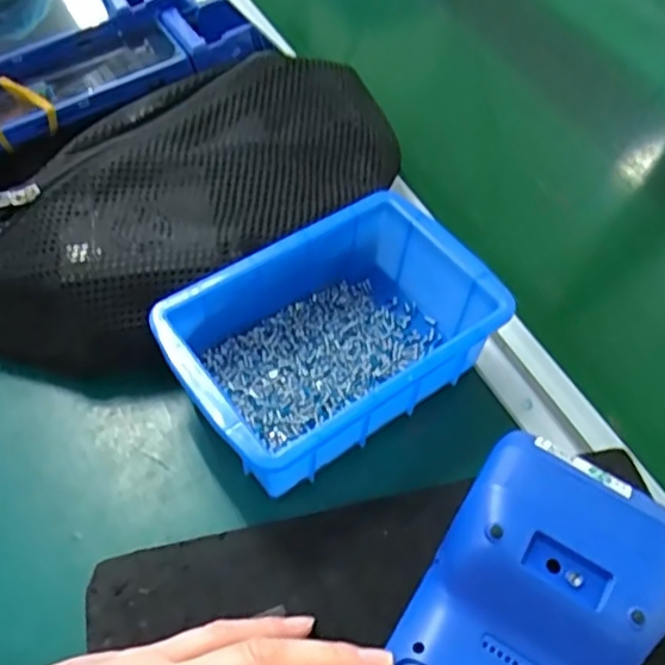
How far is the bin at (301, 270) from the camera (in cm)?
33.4
